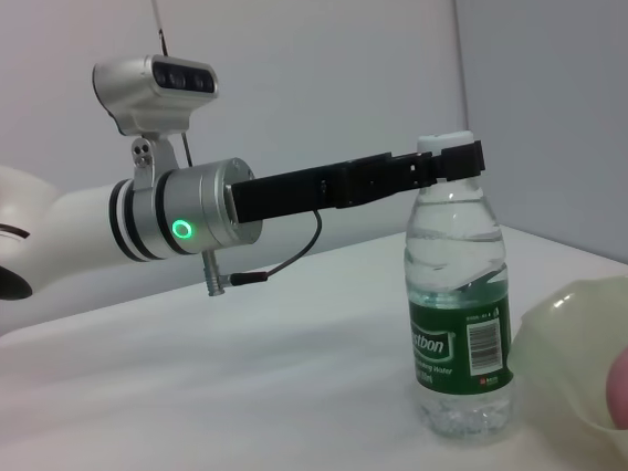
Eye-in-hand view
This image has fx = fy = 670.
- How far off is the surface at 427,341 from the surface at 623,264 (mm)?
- about 349 mm
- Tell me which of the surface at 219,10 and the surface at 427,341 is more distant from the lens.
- the surface at 219,10
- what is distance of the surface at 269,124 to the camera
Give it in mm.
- about 804 mm
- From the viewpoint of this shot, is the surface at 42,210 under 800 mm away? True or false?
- true
